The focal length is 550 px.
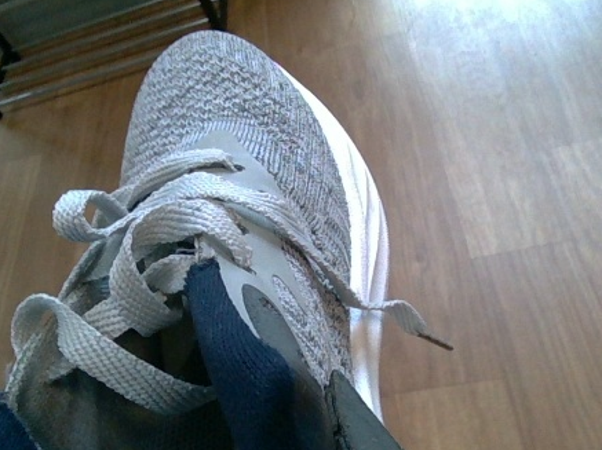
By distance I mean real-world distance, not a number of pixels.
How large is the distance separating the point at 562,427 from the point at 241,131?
48.6 cm

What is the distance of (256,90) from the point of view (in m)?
0.187

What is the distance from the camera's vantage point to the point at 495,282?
1.992 ft

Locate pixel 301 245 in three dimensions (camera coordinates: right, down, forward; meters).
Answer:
(0.000, 0.005, 0.133)

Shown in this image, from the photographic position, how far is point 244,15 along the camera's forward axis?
1.051 m

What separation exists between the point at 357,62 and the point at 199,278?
2.716 ft

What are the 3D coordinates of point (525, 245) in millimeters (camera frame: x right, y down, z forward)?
(249, 24, 622)

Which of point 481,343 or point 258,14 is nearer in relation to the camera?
point 481,343

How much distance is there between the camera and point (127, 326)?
3.81 inches

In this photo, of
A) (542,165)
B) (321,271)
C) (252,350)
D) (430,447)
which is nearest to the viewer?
(252,350)

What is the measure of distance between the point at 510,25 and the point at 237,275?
2.786 ft

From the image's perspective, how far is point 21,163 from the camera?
981 mm

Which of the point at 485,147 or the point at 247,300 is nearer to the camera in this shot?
the point at 247,300

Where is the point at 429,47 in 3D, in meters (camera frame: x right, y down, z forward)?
(0.189, -0.262, 0.844)

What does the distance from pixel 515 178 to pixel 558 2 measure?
0.328 meters

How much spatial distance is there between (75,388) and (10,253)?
0.869 m

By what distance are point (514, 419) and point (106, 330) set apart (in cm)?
52.4

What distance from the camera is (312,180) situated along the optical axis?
0.559ft

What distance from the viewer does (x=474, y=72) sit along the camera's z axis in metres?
0.789

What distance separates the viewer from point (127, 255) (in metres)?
0.100

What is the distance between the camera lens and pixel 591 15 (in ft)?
2.606

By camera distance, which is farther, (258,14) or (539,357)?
(258,14)

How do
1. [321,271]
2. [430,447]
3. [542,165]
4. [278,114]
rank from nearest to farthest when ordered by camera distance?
[321,271]
[278,114]
[430,447]
[542,165]
